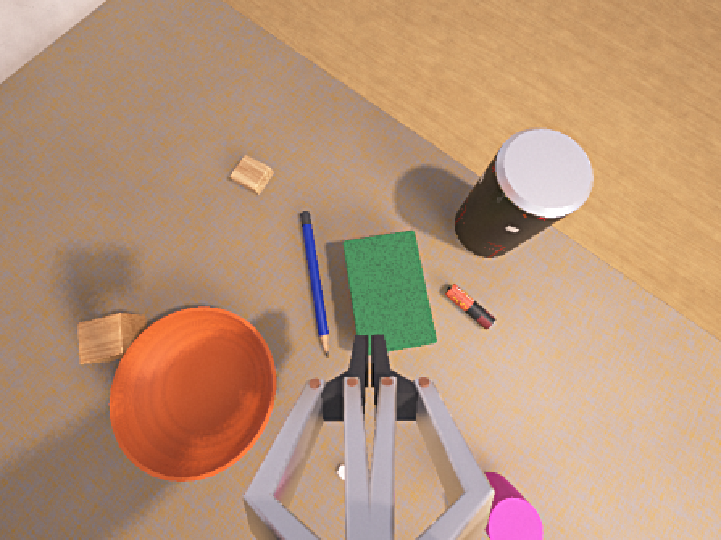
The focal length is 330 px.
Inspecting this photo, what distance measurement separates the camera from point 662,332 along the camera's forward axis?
299 millimetres

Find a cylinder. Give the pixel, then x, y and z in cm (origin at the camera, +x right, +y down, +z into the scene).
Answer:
(512,518), at (11.0, 17.7, 23.5)

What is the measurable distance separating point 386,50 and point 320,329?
4.610 ft

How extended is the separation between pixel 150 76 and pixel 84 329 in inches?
11.10

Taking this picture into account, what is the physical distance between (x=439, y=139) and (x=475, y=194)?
1088mm

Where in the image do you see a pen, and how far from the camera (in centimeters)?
[315,279], 31.3 centimeters

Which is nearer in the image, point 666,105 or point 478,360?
point 478,360

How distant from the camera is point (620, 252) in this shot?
1.113 metres

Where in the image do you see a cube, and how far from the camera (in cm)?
[108,337], 28.5 cm

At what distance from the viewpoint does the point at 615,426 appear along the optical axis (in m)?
0.286

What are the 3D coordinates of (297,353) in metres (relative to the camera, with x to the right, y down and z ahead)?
(-0.056, 0.077, 0.310)

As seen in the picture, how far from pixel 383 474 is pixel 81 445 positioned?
1.078ft

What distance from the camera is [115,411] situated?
0.275 m

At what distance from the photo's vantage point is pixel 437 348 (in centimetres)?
30.5

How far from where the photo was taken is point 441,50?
1.307m

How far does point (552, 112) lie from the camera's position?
1233 millimetres

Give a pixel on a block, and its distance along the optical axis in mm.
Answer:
(252, 174), 332 mm

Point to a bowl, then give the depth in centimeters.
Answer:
(192, 394), 30.3 centimeters

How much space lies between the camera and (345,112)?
0.359 metres

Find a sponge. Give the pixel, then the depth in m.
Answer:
(389,290), 0.280 m

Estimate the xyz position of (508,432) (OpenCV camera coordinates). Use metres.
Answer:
(0.133, 0.144, 0.289)

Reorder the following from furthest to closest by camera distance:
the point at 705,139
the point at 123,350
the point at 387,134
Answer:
the point at 705,139 > the point at 387,134 > the point at 123,350

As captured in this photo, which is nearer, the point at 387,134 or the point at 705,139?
the point at 387,134
